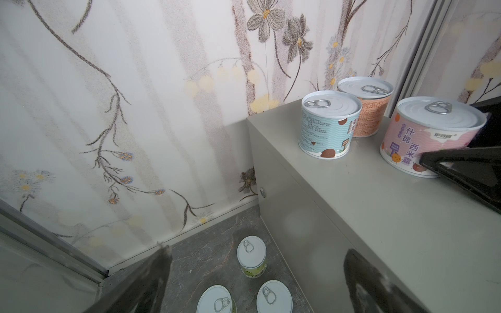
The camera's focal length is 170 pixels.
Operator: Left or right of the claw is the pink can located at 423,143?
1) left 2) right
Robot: 2) right
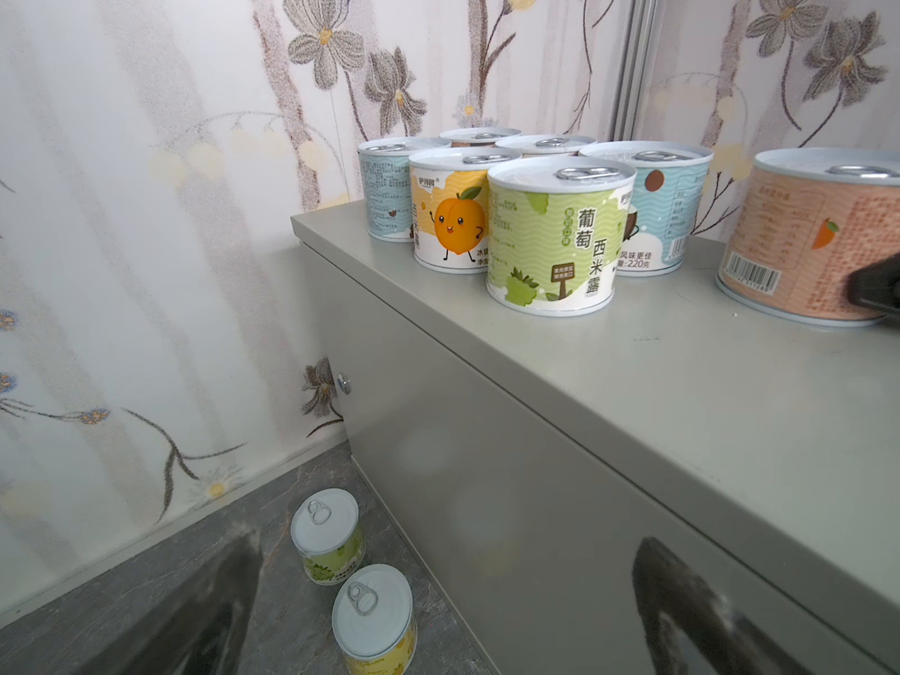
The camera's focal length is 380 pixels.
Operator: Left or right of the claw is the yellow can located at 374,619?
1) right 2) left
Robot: 2) left
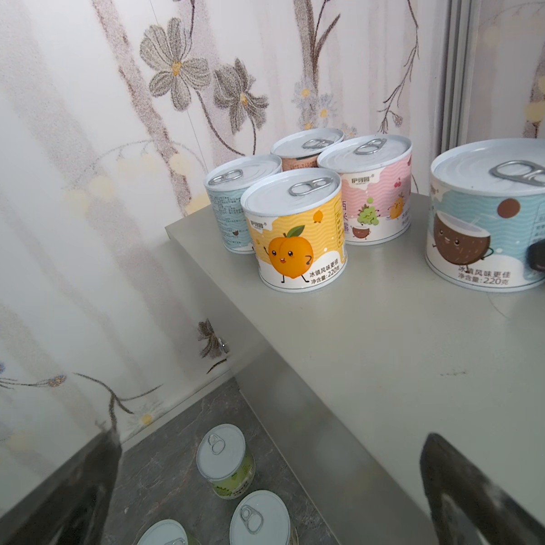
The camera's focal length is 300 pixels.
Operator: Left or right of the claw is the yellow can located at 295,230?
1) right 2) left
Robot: 1) right
